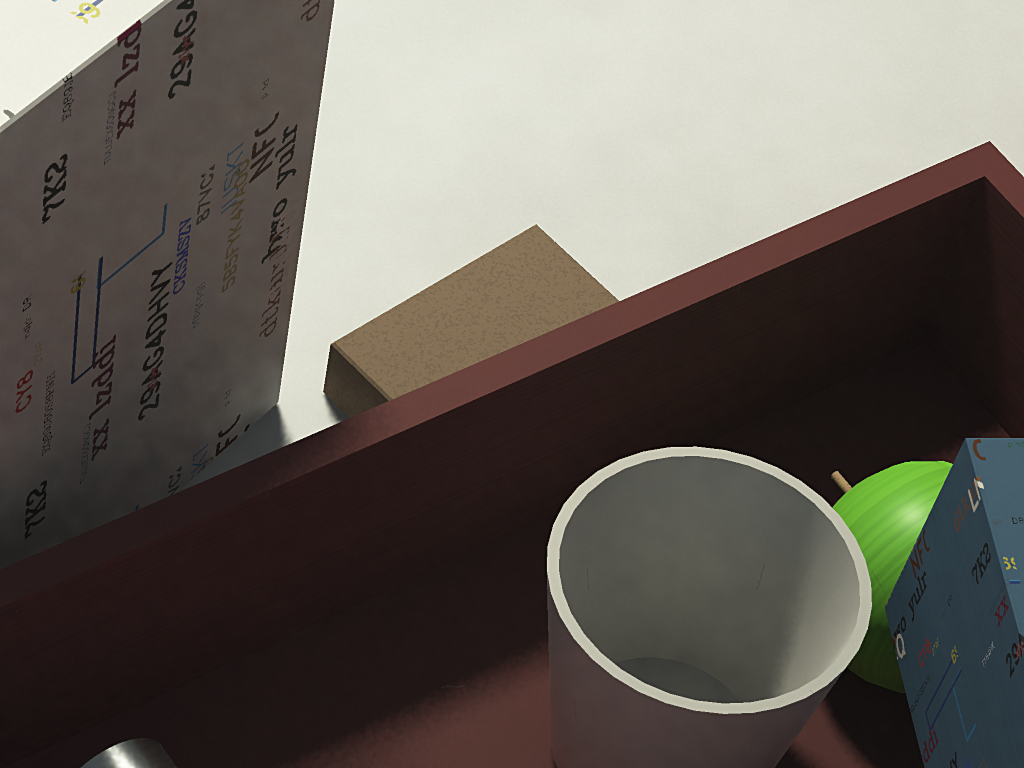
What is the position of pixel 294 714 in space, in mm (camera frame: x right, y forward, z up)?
(-57, 927, -86)

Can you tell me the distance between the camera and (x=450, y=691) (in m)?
0.938

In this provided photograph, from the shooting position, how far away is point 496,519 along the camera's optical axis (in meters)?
0.963

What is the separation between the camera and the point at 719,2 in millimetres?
1124

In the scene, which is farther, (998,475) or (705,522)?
(705,522)

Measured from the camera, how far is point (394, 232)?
1.043 meters

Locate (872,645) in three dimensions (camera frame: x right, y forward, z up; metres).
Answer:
(0.093, 0.924, -0.068)

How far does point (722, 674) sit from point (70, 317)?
0.686ft

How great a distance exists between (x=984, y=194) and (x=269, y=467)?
0.229 m

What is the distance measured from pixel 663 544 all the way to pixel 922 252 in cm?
13.2

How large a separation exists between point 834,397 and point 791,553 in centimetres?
12.0

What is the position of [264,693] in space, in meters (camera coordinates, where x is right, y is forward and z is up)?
(-0.065, 0.930, -0.081)

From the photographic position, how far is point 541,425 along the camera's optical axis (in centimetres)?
94.0

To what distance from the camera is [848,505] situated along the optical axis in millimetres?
933

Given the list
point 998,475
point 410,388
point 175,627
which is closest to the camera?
point 998,475

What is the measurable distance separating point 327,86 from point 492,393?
195 mm

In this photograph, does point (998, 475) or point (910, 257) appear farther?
point (910, 257)

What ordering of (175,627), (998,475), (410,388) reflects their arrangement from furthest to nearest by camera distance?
(410,388)
(175,627)
(998,475)

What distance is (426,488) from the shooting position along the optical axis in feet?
3.045

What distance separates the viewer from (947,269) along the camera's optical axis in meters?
1.014

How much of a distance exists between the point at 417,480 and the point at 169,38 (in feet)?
0.528

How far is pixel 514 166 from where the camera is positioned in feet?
3.498
